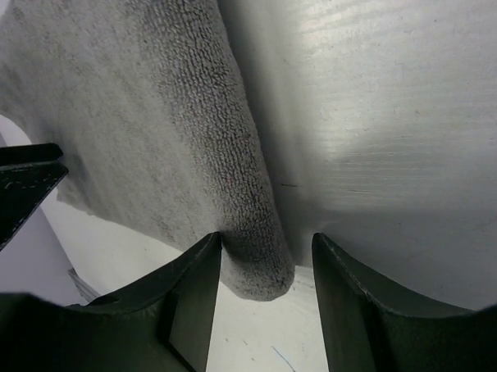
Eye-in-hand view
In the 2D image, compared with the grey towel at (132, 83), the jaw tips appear lower.
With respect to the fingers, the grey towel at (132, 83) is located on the left.
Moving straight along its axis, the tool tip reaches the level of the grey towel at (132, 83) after 0.071 metres.
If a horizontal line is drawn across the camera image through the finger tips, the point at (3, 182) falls above it.
